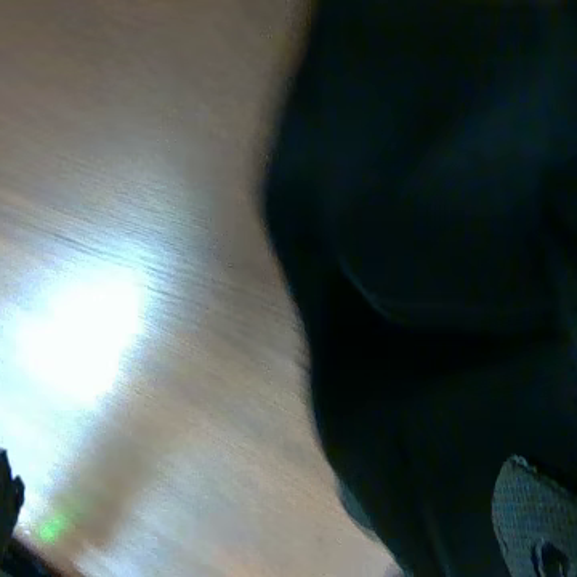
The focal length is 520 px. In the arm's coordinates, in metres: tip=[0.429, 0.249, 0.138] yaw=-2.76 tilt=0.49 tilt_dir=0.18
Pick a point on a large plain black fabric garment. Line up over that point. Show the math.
Large plain black fabric garment: pixel (518, 193)
Spot straight below the gripper: (418, 271)
Gap right in the picture ≈ 0.032 m
Gap up in the picture ≈ 0.035 m
Picture right, in the arm's axes = (cos(yaw), sin(yaw)) = (cos(-2.76), sin(-2.76)) = (-0.928, -0.372)
Picture up, in the arm's axes = (-sin(yaw), cos(yaw)) = (0.372, -0.928)
Move = gap right · picture right + gap up · picture up = 0.032 · (-0.928, -0.372) + 0.035 · (0.372, -0.928) = (-0.017, -0.044) m
New position = tip + move = (0.429, 0.249) + (-0.017, -0.044) = (0.412, 0.205) m
Distance to move = √((-0.017)² + (-0.044)²) = 0.047 m
Lined up before the move (within 0.02 m)? 0.047 ≥ 0.02, so no
